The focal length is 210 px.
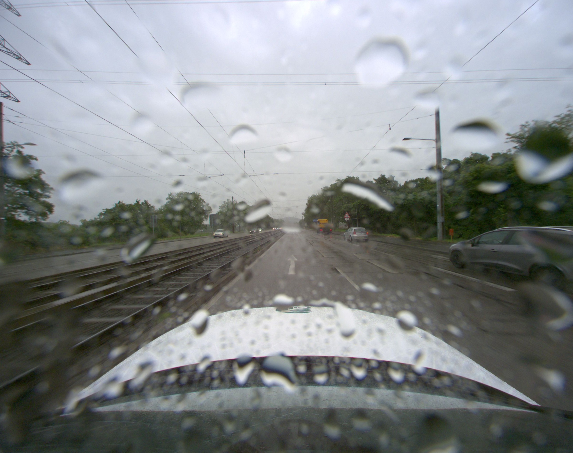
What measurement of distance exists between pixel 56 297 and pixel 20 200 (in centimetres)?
2160

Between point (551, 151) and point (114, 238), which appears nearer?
point (551, 151)

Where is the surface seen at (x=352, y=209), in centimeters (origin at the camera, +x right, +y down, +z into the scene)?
(1152, -288, 3992)

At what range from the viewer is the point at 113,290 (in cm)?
578

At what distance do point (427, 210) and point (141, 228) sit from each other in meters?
35.9

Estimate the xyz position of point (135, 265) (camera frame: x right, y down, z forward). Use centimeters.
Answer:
(-733, 187, 1011)

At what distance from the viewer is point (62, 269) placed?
9.35 metres

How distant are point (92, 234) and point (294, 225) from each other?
129ft

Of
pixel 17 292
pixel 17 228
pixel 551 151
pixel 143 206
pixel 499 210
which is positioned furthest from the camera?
pixel 143 206

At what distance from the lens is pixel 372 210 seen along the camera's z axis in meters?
28.9

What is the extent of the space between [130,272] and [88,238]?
21.4 metres

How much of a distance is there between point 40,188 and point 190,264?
2003 cm

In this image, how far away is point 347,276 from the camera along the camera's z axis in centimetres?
652

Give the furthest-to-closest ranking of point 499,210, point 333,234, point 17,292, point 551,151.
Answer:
point 333,234, point 499,210, point 551,151, point 17,292

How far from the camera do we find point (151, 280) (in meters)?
6.61

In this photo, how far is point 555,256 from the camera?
4.74 metres

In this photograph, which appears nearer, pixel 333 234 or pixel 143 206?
pixel 333 234

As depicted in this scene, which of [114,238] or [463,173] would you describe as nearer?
[463,173]

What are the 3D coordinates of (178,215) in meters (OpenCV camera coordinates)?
(-36.88, -3.07, 70.55)

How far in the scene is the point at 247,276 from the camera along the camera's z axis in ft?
22.2

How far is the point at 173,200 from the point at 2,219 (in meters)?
62.2

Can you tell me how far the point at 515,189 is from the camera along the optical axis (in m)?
10.6

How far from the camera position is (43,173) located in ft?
63.9
